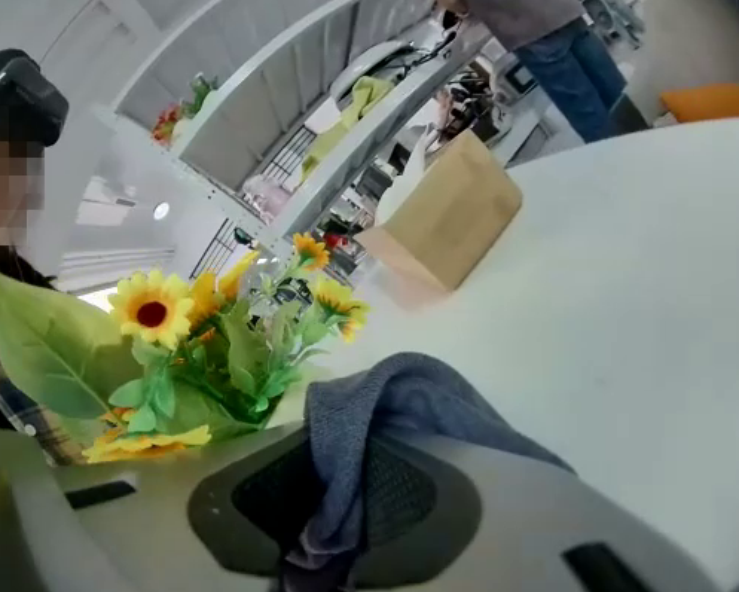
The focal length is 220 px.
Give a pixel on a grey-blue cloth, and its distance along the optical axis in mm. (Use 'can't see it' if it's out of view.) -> x=341, y=436, 77 millimetres
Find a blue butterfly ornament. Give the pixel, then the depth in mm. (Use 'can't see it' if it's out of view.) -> can't see it
